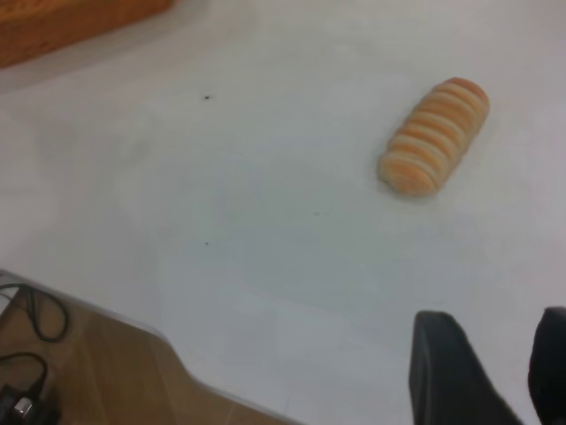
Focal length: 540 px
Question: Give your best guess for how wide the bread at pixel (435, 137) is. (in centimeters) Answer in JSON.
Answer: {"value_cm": 6.4}

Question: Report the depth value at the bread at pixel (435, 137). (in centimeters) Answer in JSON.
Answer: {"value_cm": 48.8}

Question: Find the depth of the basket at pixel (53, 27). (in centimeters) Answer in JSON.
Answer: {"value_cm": 55.4}

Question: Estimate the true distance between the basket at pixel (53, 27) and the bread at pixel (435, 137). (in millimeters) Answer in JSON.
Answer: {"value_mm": 396}

